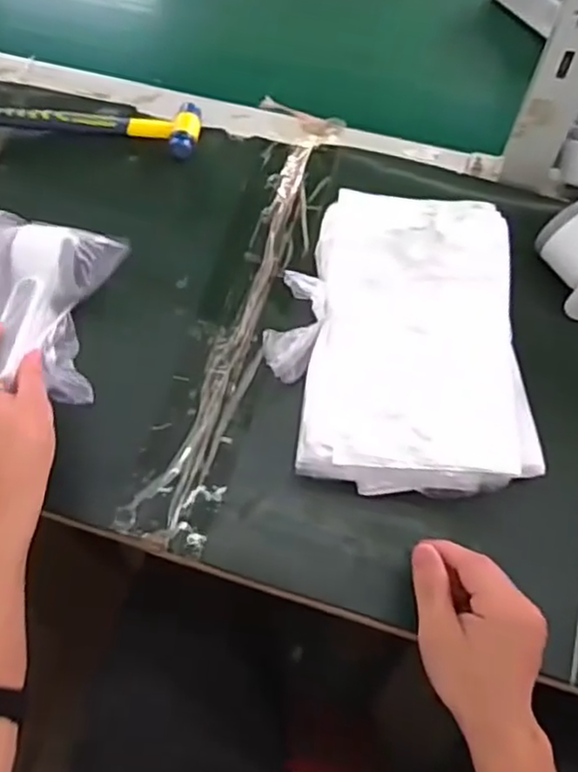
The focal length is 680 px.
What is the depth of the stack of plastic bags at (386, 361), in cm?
53.9
